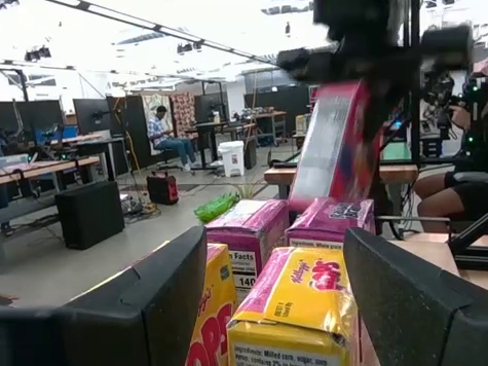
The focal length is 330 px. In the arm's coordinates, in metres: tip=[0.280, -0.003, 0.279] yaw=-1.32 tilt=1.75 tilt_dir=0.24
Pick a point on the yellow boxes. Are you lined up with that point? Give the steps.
Yellow boxes: at (299, 304)
Spot straight below the gripper: (286, 320)
Gap right in the picture ≈ 0.006 m
Gap up in the picture ≈ 0.008 m
Picture right, in the arm's axes = (cos(yaw), sin(yaw)) = (cos(-1.32), sin(-1.32)) = (0.248, -0.969)
Picture up, in the arm's axes = (-sin(yaw), cos(yaw)) = (0.969, 0.248)
Move = gap right · picture right + gap up · picture up = 0.006 · (0.248, -0.969) + 0.008 · (0.969, 0.248) = (0.009, -0.004) m
New position = tip + move = (0.280, -0.003) + (0.009, -0.004) = (0.289, -0.007) m
Distance to move = √(0.009² + (-0.004)²) = 0.010 m
Lined up (within 0.02 m)? 0.010 < 0.02, so yes
